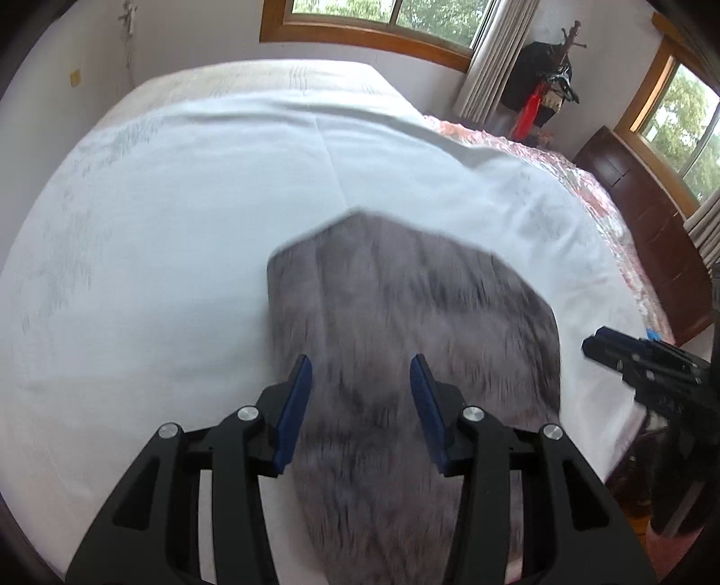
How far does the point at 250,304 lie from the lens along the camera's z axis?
0.785ft

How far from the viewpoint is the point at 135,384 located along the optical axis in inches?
6.84

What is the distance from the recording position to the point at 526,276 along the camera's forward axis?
33.9 centimetres

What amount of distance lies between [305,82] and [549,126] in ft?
7.983

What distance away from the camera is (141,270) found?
9.13 inches

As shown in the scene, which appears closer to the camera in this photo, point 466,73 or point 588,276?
point 588,276

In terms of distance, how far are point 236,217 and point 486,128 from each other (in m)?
2.233

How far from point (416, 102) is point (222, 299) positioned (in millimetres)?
2028

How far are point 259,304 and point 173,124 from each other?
0.493 meters

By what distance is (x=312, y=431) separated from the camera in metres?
0.165

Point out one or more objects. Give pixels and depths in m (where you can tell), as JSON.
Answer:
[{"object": "grey quilted jacket", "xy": [405, 324]}, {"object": "coat rack", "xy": [548, 86]}, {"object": "white bed sheet", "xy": [180, 225], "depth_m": 0.271}, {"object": "dark wooden headboard", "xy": [644, 216]}]

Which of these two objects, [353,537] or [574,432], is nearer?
[353,537]

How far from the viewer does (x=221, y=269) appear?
25.1 centimetres

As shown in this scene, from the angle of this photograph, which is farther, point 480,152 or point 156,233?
point 480,152

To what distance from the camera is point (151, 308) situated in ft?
0.701

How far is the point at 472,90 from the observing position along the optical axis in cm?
144.3

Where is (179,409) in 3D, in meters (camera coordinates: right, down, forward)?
(-0.144, 0.090, 0.176)

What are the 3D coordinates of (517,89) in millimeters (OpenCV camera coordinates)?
(1202, -1586, 1410)
